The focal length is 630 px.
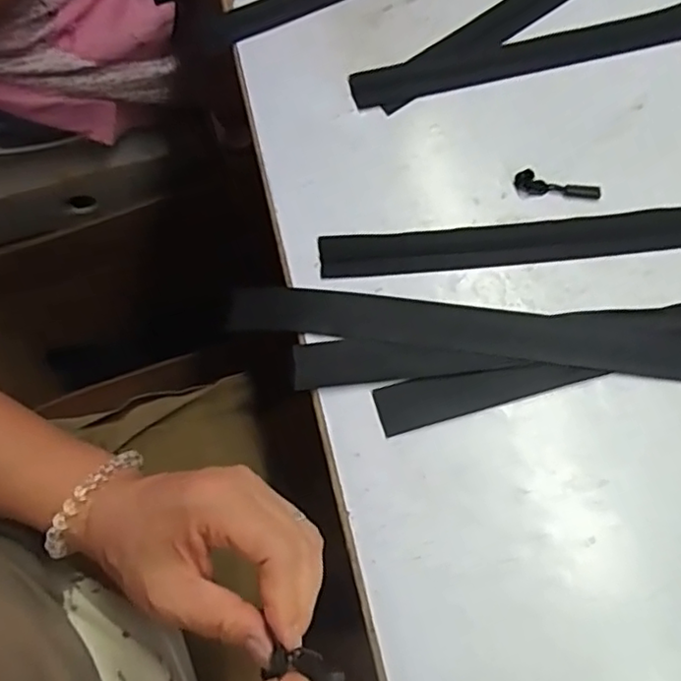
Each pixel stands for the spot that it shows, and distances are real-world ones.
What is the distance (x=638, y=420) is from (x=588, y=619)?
119 millimetres

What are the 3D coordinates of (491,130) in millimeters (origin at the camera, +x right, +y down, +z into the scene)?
(108, -147, 437)

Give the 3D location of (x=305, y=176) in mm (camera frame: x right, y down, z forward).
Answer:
(-22, -114, 442)

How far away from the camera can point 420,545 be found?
0.358m

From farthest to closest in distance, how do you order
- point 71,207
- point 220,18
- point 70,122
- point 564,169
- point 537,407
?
1. point 71,207
2. point 70,122
3. point 220,18
4. point 564,169
5. point 537,407

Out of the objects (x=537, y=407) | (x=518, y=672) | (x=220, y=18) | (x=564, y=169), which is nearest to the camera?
(x=518, y=672)

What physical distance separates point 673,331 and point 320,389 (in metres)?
0.227

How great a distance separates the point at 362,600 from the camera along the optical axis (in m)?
0.348

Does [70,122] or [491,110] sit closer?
[491,110]

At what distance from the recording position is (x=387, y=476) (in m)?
0.371

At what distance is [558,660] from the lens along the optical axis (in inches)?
13.10

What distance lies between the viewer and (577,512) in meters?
0.356

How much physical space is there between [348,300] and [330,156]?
0.361ft

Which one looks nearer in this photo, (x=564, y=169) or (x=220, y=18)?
(x=564, y=169)

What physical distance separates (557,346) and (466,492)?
0.353 feet

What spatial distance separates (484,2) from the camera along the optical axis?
1.573 ft

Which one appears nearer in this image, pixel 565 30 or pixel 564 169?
pixel 564 169

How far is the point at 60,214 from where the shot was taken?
843mm

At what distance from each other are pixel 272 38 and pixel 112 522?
364mm

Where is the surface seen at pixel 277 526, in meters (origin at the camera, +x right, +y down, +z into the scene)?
(-0.027, 0.083, 0.279)

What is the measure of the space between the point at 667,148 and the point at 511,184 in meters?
0.118

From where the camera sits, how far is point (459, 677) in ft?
1.100

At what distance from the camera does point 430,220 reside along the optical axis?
1.382 feet
